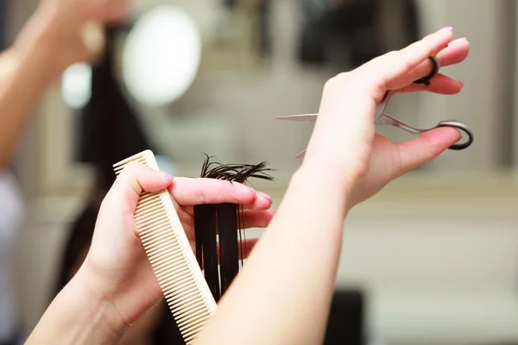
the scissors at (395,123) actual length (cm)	16.0
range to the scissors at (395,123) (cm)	69.2
